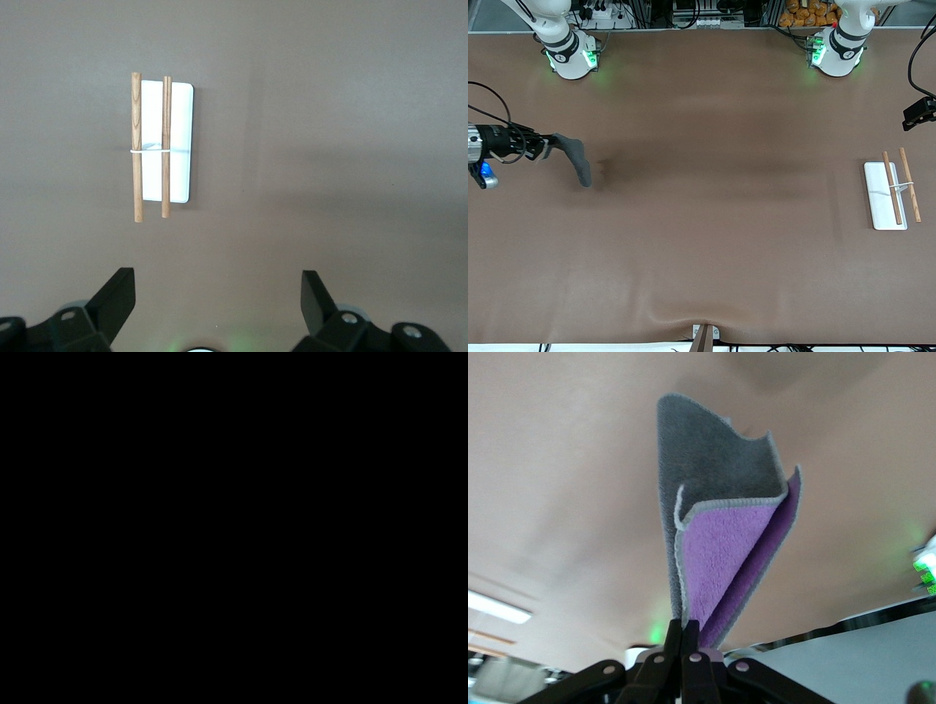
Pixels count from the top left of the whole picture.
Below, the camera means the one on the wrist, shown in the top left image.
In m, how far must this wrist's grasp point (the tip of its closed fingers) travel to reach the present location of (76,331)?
0.083

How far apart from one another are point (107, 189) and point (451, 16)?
74.6 centimetres

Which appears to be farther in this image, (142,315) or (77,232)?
(142,315)

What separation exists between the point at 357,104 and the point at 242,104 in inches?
8.94

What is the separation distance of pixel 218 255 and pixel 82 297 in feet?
1.110

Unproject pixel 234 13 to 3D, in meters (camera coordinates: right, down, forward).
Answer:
(-0.004, -0.308, 0.525)

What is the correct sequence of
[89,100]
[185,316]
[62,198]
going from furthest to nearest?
[185,316] > [62,198] > [89,100]

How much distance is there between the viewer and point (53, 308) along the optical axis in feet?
2.166

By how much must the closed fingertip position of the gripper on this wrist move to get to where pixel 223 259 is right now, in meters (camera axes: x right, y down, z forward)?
(-0.018, 0.115, 0.463)

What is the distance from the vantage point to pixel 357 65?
0.539 m

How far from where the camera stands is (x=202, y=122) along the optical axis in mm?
568

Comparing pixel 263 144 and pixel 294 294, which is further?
pixel 294 294

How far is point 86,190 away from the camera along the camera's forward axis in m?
0.601

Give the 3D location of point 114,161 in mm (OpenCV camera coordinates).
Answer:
(-253, -36, 587)

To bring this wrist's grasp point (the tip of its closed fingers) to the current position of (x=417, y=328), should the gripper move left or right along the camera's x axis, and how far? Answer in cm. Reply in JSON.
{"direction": "right", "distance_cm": 7.2}

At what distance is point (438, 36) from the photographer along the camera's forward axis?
52.6 centimetres

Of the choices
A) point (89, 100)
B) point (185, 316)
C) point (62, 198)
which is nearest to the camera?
point (89, 100)

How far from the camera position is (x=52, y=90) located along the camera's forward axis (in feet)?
1.835

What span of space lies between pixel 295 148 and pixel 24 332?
20.69 inches

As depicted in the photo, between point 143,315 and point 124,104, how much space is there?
1.571ft

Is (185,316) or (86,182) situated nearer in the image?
(86,182)

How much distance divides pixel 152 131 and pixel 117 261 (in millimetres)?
307

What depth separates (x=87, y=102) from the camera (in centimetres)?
56.4

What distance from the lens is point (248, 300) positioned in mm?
647

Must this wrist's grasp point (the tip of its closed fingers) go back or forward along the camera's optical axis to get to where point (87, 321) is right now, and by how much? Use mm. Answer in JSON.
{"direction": "back", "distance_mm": 63}

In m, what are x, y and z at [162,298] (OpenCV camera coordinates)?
(-0.170, 0.276, 0.651)

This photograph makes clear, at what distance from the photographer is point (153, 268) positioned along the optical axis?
25.03 inches
